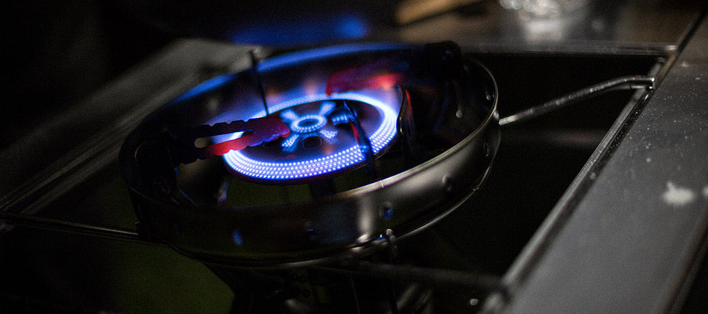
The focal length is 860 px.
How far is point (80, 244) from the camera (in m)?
0.766
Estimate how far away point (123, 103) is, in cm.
93.1
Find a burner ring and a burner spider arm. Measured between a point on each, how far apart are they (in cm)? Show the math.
Burner ring: pixel (318, 212), depth ~ 56.0 cm
Burner spider arm: pixel (581, 96), depth ~ 72.0 cm
Difference in the image plane ~ 23.1 cm
Depth difference = 72.0 - 56.0 = 16.0 cm
Distance = sqrt(difference in the image plane**2 + depth difference**2) = sqrt(23.1**2 + 16.0**2) = 28.1 cm
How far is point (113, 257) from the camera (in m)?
0.749
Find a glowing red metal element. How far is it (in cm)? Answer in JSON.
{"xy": [252, 137], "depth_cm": 66.5}
